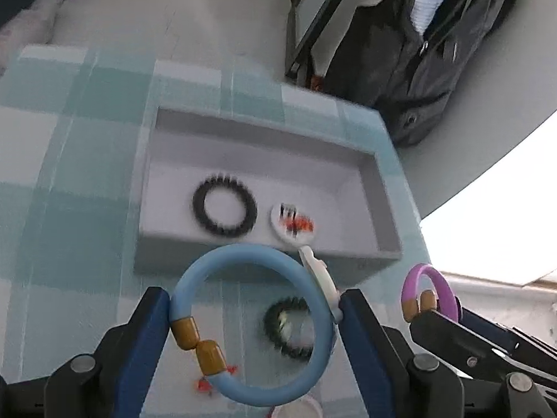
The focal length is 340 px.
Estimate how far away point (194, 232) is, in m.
0.249
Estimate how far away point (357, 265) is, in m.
0.233
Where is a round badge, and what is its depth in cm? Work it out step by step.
Pixel: (291, 223)
Edge pixels: (271, 210), (312, 241)
Size in pixels = √((312 - 271)² + (241 - 210)²) = 51 px
True size ≈ 4.2 cm
Depth = focal length · true size / size in pixels = 340 · 4.2 / 51 = 28.0 cm
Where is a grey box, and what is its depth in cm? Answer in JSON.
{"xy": [335, 180], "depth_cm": 30.7}
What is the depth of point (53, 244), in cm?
20.5
